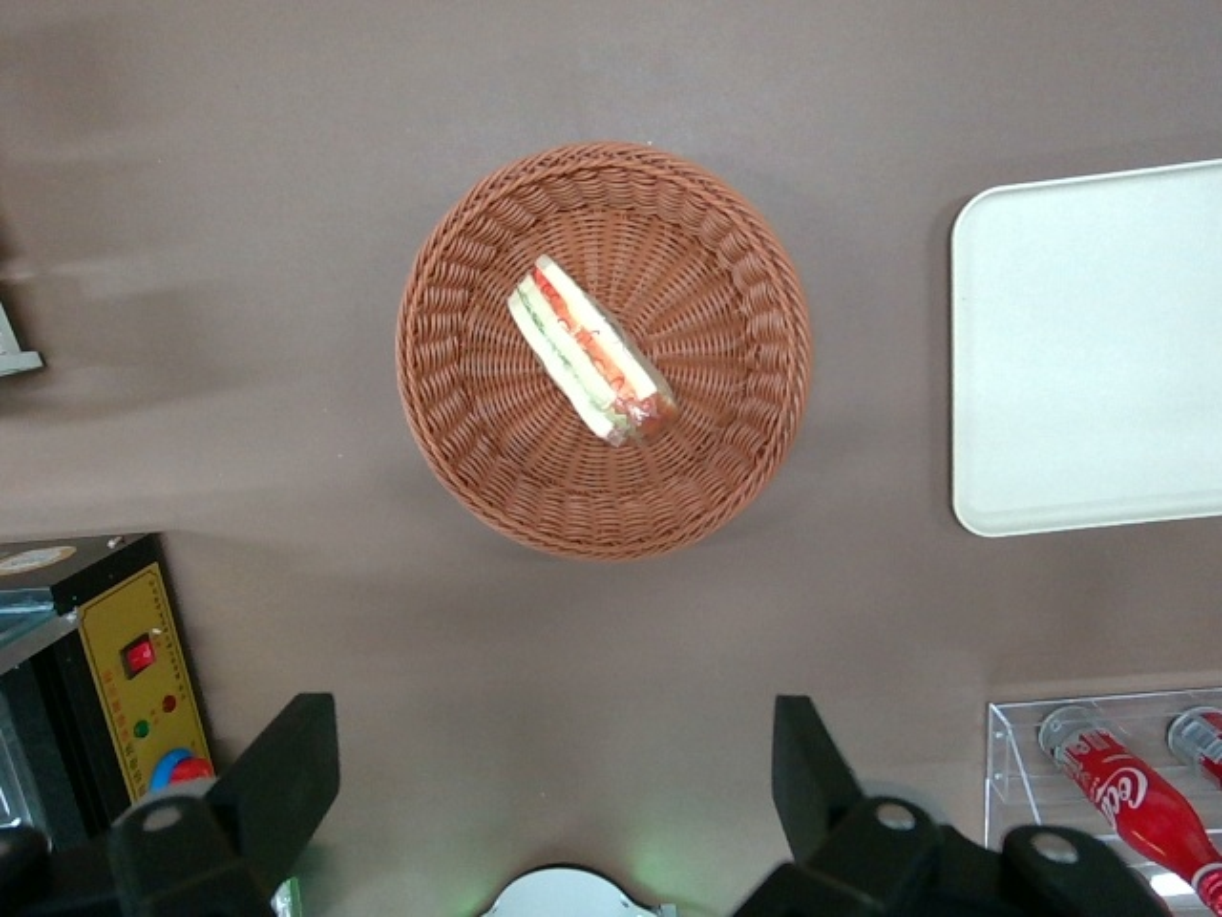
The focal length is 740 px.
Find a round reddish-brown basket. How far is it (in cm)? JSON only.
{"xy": [676, 256], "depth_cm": 53.8}
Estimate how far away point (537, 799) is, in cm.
68.0
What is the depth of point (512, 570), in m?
0.622
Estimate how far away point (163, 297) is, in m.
0.575
